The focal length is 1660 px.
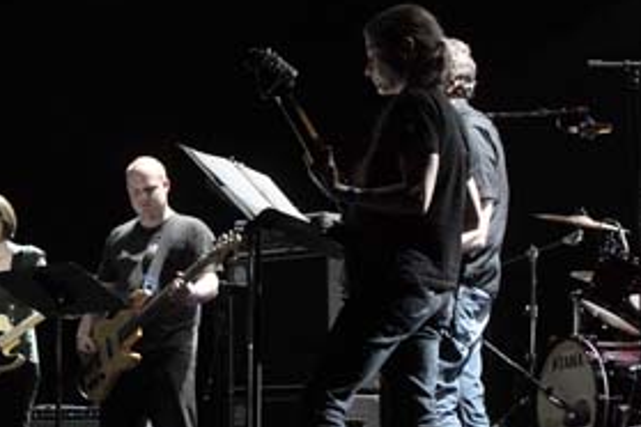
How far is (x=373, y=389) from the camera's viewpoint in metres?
7.82

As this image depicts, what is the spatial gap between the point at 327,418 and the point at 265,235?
5.52 ft

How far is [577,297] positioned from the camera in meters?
10.2

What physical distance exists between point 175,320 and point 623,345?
12.6 ft

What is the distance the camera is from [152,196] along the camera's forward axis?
668cm

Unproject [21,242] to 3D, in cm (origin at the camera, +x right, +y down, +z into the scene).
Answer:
(-195, 19, 1071)

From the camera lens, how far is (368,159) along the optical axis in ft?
15.6

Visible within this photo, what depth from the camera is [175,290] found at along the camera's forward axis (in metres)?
6.35

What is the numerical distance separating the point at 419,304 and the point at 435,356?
23 centimetres

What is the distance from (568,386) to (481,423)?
410 centimetres

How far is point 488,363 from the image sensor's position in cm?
1117

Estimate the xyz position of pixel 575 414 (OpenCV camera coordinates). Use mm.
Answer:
(1426, 1127, 9435)

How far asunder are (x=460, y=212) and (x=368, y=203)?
309 millimetres

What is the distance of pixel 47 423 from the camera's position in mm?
8790

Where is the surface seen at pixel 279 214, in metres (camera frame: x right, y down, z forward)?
(-0.12, 0.00, 4.84)

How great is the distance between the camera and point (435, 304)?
184 inches

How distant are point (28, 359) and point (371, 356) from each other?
3146mm

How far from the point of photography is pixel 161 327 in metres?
6.50
